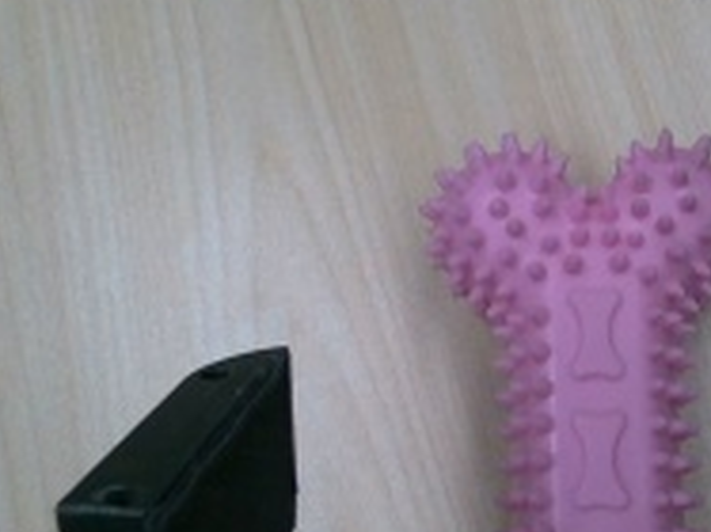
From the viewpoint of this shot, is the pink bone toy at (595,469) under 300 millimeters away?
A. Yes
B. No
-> A.
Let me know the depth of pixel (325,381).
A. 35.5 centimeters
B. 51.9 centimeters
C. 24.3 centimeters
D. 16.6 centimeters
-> D.
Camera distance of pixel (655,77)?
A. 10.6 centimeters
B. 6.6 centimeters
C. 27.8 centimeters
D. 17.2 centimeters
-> D.
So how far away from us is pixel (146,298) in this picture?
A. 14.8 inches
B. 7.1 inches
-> B.
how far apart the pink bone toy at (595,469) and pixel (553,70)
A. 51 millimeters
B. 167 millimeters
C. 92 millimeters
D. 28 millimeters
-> C.
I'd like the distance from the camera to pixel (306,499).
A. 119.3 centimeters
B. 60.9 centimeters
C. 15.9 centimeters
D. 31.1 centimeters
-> C.
